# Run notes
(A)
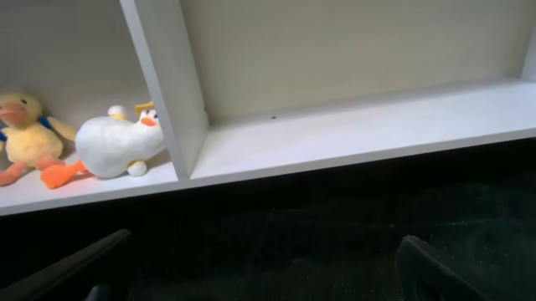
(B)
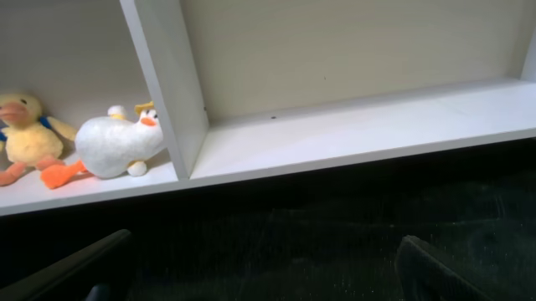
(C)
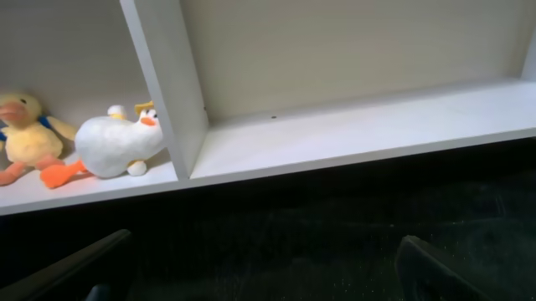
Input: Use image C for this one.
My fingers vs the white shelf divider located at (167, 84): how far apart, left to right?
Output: left: 0.112 m
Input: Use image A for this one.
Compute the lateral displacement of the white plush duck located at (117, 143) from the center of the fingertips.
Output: left: 0.187 m
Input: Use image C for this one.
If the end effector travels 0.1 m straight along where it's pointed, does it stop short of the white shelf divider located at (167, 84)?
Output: yes
